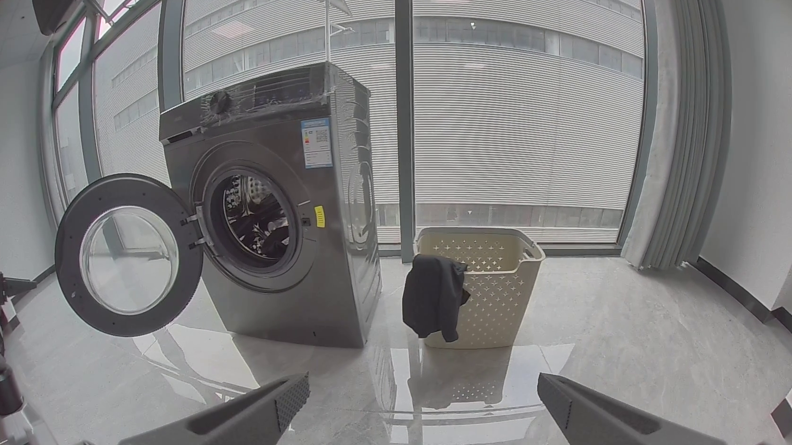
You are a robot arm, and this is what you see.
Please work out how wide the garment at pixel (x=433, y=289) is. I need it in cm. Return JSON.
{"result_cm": 16.1}

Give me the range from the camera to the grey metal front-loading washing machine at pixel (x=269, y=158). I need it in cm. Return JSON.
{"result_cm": 51.8}

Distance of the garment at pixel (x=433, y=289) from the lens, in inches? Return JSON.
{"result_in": 24.7}

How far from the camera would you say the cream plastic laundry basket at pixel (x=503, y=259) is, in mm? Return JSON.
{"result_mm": 881}

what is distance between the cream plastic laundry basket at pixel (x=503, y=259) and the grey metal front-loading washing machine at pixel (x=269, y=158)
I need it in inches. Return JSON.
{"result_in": 31.8}

